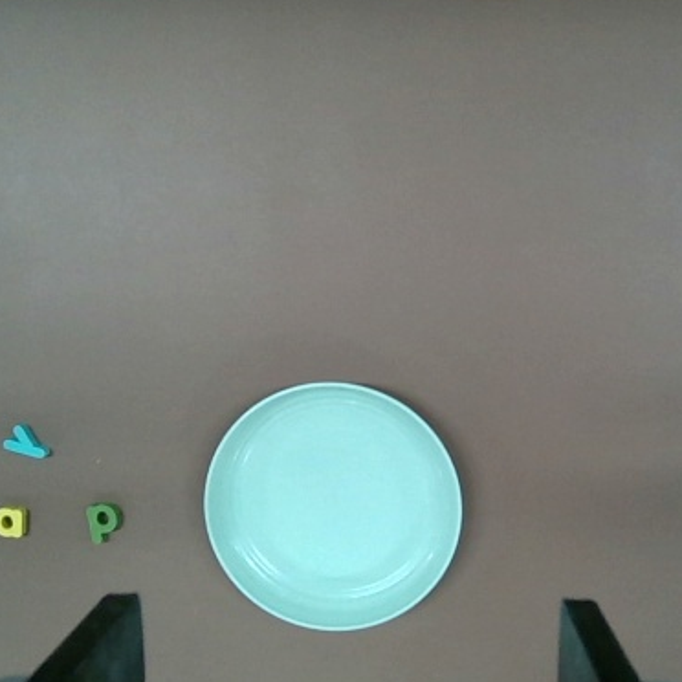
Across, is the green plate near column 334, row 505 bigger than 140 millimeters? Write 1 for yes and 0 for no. 1
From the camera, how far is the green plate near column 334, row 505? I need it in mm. 565
